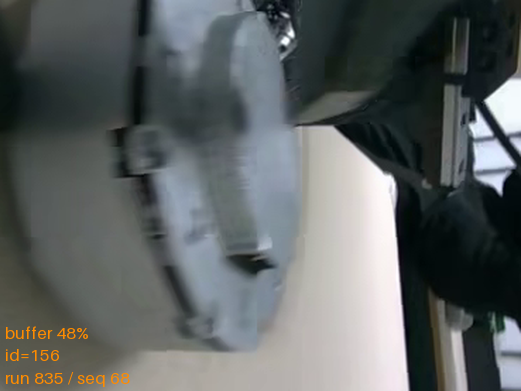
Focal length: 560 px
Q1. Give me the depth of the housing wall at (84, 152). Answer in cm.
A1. Somewhere near 8.6 centimeters.

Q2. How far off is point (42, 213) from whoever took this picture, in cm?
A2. Maybe 9.2 centimeters.

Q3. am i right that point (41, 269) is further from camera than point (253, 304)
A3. no

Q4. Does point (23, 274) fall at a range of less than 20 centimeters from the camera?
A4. yes

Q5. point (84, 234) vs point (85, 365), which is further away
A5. The farther one is point (85, 365).

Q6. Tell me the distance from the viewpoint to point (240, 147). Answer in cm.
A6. 10.4 centimeters or so.

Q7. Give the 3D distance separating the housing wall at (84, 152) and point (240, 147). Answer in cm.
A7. I get 3.0 centimeters.

